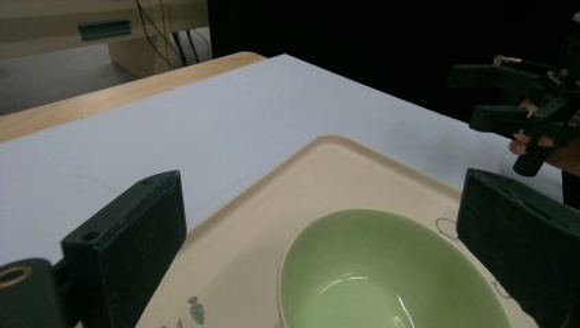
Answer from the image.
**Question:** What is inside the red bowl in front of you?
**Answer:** The bowl is green, and it looks empty.

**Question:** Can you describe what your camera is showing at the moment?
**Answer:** A light green bowl sits on a beige tray with small printed pictures, on a white surface with a wooden edge. Two dark gripper fingers frame the view on the left and right. At the upper right, a hand is holding another dark device, and some cables hang in the background.

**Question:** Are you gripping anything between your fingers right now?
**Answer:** No, my fingers are open and not holding anything.

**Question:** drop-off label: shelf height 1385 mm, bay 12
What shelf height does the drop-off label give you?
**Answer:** The label gives a shelf height of 1385 mm.

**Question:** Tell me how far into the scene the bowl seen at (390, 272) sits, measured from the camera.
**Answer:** 21.2 centimetres

